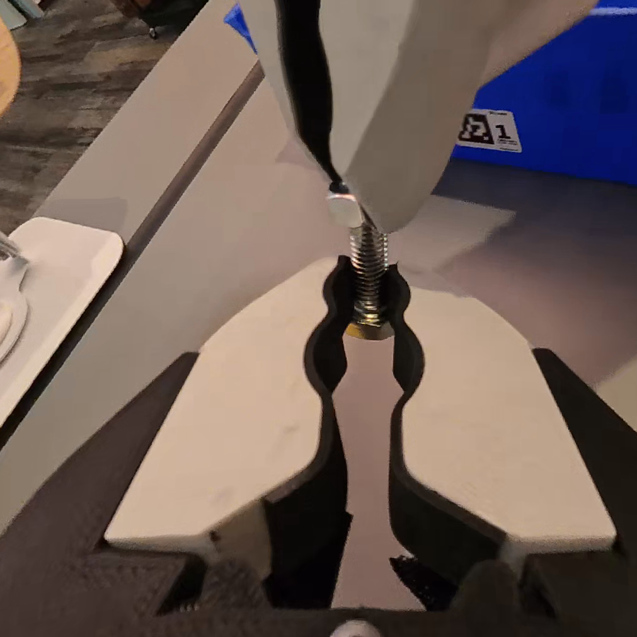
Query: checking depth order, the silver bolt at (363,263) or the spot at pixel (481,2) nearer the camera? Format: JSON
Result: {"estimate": "spot at pixel (481,2)"}
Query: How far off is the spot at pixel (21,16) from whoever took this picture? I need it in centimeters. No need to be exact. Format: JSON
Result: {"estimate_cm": 366}
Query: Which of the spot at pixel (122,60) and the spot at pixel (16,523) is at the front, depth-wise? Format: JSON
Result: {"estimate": "spot at pixel (16,523)"}
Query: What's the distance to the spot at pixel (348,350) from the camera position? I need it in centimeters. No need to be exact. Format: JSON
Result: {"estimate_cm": 27}
